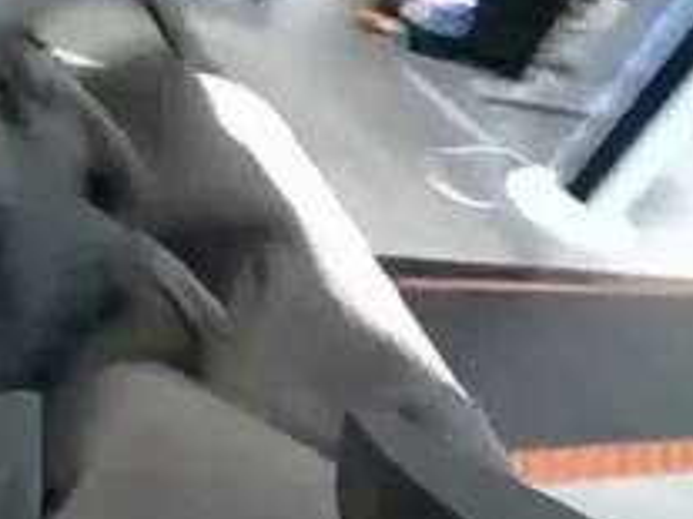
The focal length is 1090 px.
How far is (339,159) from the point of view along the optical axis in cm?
285.7

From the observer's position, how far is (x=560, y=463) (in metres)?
2.289

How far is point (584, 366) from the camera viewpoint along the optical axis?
8.620 ft

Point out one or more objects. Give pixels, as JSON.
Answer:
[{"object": "grey-olive garment", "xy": [246, 323]}]

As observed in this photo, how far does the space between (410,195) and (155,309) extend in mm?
2609

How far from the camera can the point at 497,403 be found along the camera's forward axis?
2332 millimetres

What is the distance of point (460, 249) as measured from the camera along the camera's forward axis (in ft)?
9.147

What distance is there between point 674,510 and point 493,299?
23.30 inches

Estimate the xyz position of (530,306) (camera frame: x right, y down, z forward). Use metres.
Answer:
(0.409, 0.111, 2.718)

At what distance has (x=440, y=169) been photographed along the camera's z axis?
10.133 feet

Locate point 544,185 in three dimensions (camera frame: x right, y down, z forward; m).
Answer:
(0.529, -0.207, 3.291)

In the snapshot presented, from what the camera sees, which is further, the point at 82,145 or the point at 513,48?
the point at 513,48

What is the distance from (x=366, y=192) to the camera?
2792mm

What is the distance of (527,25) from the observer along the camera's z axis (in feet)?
12.321

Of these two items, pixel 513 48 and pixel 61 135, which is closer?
pixel 61 135

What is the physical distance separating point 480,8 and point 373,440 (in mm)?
3670

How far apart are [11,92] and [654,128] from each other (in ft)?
9.763
